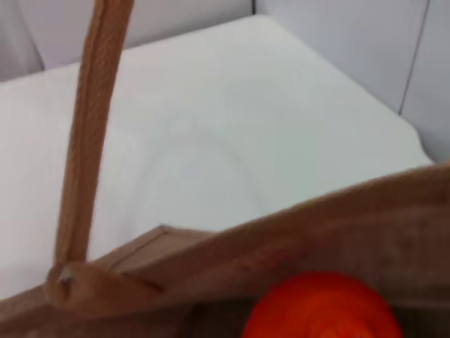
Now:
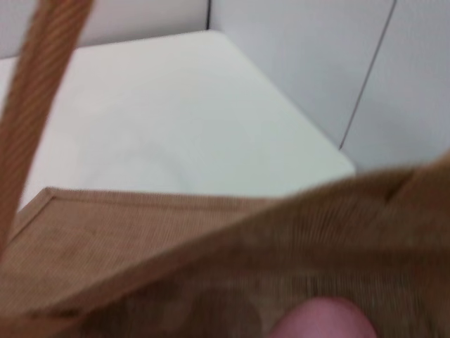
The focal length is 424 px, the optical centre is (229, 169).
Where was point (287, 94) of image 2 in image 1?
[339, 68]
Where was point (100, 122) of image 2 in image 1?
[162, 116]
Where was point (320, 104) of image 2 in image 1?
[373, 73]
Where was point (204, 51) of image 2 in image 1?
[252, 36]
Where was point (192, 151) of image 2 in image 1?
[249, 134]
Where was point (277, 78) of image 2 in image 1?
[327, 53]
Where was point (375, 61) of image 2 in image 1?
[426, 22]
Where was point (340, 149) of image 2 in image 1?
[399, 115]
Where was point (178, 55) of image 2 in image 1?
[227, 44]
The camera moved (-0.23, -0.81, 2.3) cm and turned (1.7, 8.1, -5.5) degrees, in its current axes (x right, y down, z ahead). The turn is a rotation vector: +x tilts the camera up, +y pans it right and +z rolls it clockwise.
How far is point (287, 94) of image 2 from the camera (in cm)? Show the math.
In image 1: (339, 68)
Lens distortion: small
Without the rotation = (339, 68) rotated by (-1.7, -8.1, 5.5) degrees = (285, 92)
Disparity in x = 285 - 287 = -2 px, too small to triangulate
Depth ~ 64.4 cm
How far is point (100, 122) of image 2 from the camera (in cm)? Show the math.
In image 1: (162, 116)
Lens distortion: small
Without the rotation = (162, 116) rotated by (-1.7, -8.1, 5.5) degrees = (104, 118)
Disparity in x = 104 - 100 = 4 px, too small to triangulate
Depth ~ 55.0 cm
